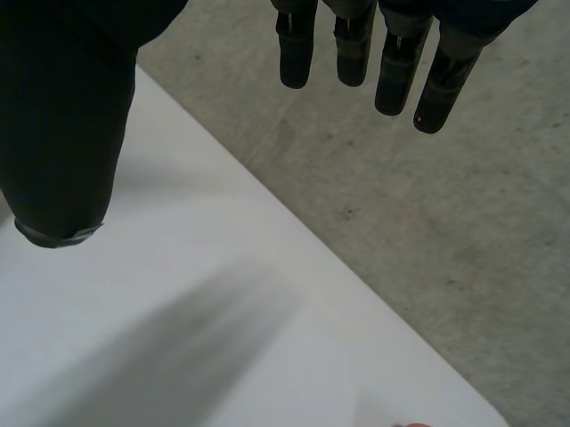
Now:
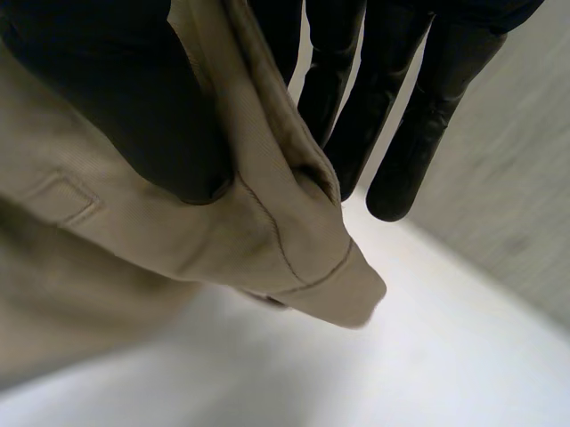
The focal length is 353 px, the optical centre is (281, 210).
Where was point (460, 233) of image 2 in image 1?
[309, 197]
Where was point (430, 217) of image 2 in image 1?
[287, 180]
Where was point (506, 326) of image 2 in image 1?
[320, 281]
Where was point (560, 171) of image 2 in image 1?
[388, 153]
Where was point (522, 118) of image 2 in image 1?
[367, 101]
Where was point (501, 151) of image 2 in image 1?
[348, 128]
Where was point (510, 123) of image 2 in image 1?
[358, 104]
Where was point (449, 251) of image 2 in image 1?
[298, 211]
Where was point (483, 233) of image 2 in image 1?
[326, 199]
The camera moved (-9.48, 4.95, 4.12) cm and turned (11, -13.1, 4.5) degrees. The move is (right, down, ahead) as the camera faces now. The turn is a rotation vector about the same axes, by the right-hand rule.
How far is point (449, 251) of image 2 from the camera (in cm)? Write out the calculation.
Match in image 1: (298, 211)
Lens distortion: small
With the camera's turn undone = (298, 211) rotated by (-11, 13.1, -4.5) degrees = (385, 277)
Shift in x = 385 - 449 = -64 px
Pixels from centre = 385 - 281 = 104 px
Depth = (focal length * move right - pixels from centre * move ahead) / shift = (353 * (-9.48) - 104 * 4.12) / (-64) = (-3346.44 - 428.48) / (-64) = -3774.92 / (-64) = 59.0 cm
